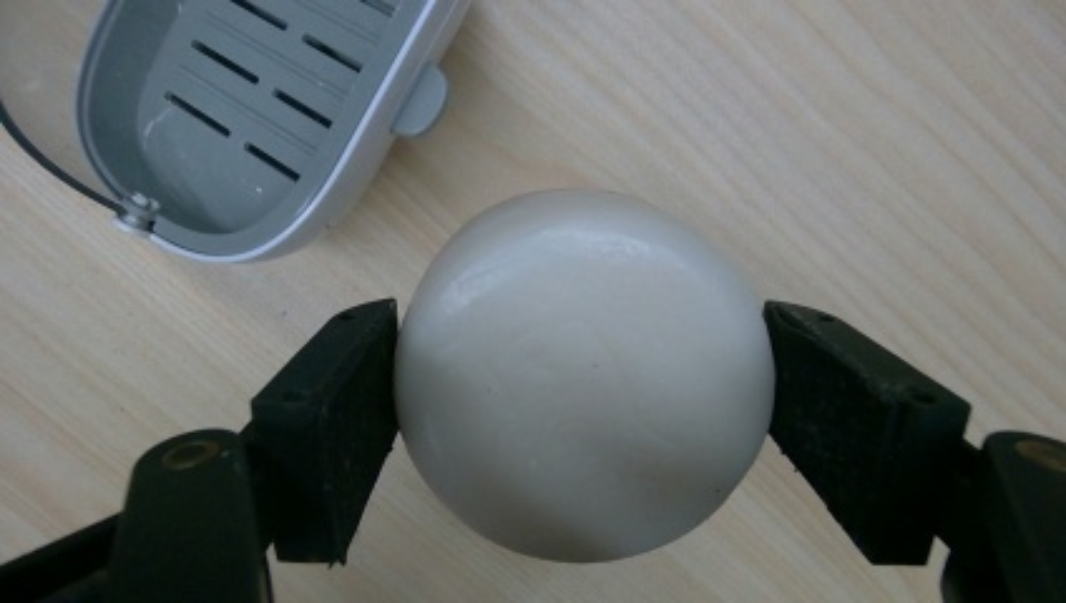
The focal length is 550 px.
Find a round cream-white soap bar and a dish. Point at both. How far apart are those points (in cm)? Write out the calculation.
Round cream-white soap bar: pixel (584, 370), depth ≈ 7.6 cm
Dish: pixel (255, 119), depth ≈ 14.8 cm
Offset in the image plane ≈ 10.2 cm
Depth offset = 14.8 - 7.6 = 7.2 cm
Straight-line distance = √(offset in the image plane² + depth offset²) = √(10.2² + 7.2²) = 12.5 cm
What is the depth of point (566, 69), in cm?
17.7
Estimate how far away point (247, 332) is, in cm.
18.5
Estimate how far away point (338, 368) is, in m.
0.071
